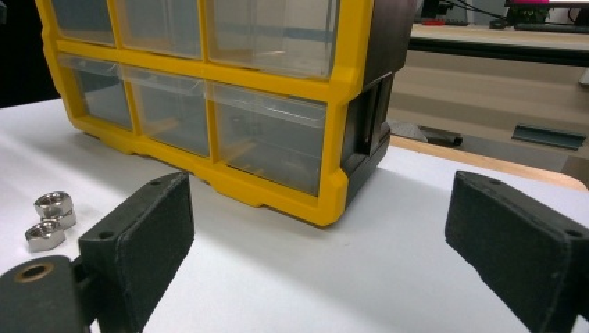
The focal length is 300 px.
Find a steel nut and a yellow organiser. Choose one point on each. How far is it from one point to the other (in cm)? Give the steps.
Steel nut: at (46, 236), depth ≈ 21.6 cm
Yellow organiser: at (234, 88), depth ≈ 24.1 cm
Offset across the image ≈ 17.3 cm
Depth offset = 24.1 − 21.6 = 2.5 cm
Total distance = √(offset across the image² + depth offset²) = √(17.3² + 2.5²) = 17.5 cm
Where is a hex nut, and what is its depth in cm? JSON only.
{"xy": [65, 219], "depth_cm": 23.8}
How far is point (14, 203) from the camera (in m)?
0.27
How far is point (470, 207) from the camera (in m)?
0.09
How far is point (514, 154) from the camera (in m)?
1.45
